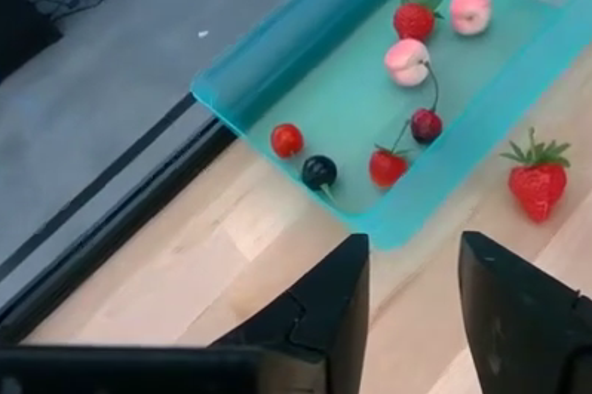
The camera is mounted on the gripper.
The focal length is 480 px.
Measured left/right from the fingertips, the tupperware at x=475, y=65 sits 3.0 inches to the right.
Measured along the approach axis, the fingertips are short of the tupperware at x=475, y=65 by 10.7 inches.
